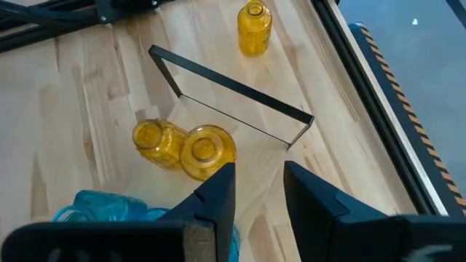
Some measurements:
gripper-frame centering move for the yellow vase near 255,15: Right: 1.7cm, up: 9.6cm.
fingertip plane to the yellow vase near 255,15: 32.8cm.
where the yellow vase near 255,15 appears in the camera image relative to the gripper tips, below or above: Above.
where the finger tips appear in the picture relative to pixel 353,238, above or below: Above.
